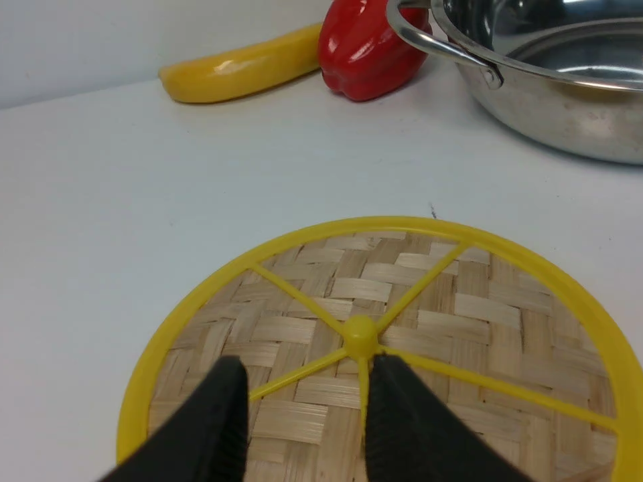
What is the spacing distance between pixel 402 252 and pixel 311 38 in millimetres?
246

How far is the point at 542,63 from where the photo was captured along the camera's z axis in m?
0.456

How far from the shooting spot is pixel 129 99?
512 millimetres

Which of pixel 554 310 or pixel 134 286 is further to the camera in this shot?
pixel 134 286

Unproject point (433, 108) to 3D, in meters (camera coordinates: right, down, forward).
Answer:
(0.080, -0.094, 0.438)

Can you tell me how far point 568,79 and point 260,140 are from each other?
209mm

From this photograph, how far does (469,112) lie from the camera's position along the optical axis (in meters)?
0.427

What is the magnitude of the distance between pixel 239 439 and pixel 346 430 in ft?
0.432

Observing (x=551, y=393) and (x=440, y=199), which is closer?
(x=551, y=393)

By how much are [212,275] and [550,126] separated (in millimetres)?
208

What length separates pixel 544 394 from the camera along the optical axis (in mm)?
234

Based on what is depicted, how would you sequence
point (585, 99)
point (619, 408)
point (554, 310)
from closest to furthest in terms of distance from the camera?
point (619, 408), point (554, 310), point (585, 99)

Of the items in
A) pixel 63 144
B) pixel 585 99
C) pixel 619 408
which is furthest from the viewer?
pixel 63 144

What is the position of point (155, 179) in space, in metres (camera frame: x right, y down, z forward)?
(-0.115, -0.043, 0.415)

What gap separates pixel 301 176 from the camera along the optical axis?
0.397m

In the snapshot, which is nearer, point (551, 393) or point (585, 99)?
point (551, 393)

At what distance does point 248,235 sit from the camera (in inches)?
14.13

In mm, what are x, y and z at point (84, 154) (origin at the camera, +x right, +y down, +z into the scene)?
(-179, -65, 452)

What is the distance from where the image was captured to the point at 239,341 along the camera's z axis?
0.877 ft

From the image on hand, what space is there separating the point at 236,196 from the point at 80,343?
0.440 feet

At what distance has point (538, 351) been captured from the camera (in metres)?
0.250

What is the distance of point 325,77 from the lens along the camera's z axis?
452 mm

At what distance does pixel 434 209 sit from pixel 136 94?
0.296 m
